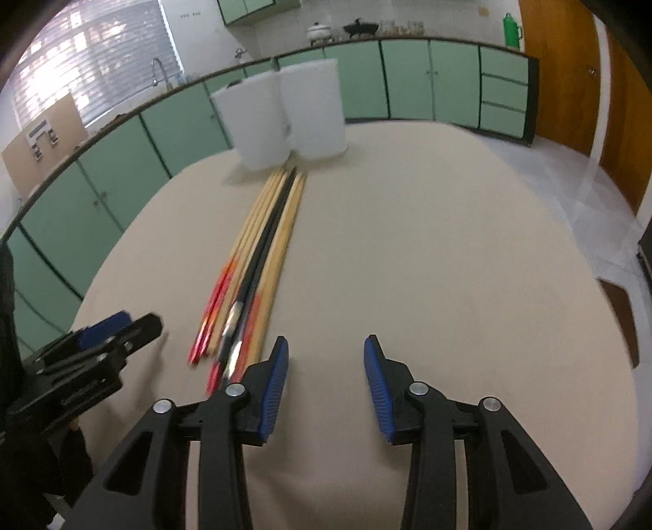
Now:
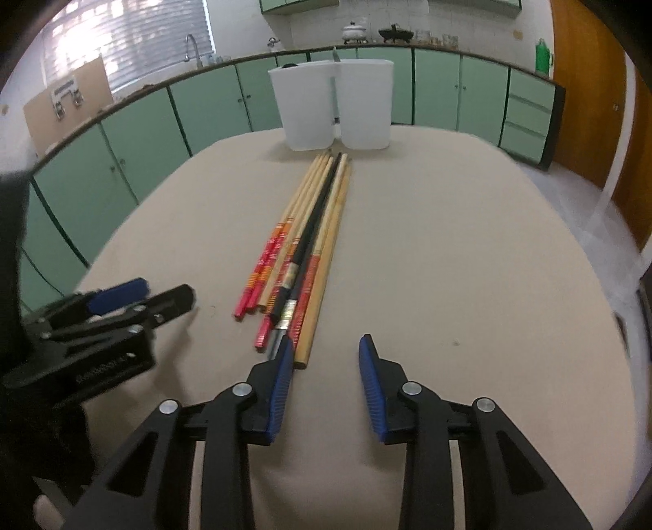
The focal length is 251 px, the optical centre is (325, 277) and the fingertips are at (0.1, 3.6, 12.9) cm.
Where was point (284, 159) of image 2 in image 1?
[242, 181]
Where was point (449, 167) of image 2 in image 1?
[411, 165]
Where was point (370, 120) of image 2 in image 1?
[321, 127]
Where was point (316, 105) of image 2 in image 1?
[265, 120]
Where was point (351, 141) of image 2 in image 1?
[307, 151]
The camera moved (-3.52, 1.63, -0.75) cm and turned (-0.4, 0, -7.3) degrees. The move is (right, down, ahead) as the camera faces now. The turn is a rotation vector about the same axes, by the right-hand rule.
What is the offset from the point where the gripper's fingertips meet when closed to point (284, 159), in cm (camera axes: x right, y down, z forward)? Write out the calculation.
Same point in image 1: (242, 181)
Lens distortion: too large to triangulate
Depth ≈ 28.7 cm
Right of the camera ≈ -5.1 cm
Down from the camera ≈ -14.8 cm
From the fingertips = (right, down, depth) - fingertips = (-5.1, -14.8, 28.7) - (0.1, 3.6, 12.9) = (-5.2, -18.4, 15.8) cm
Between the fingers? no
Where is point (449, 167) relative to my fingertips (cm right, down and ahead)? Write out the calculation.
Same point in image 1: (411, 165)
Lens distortion: too large to triangulate
Depth ≈ 24.1 cm
Right of the camera ≈ 14.1 cm
Down from the camera ≈ -12.5 cm
From the fingertips = (right, down, depth) - fingertips = (14.1, -12.5, 24.1) - (0.1, 3.6, 12.9) = (14.0, -16.1, 11.2) cm
Between the fingers? no
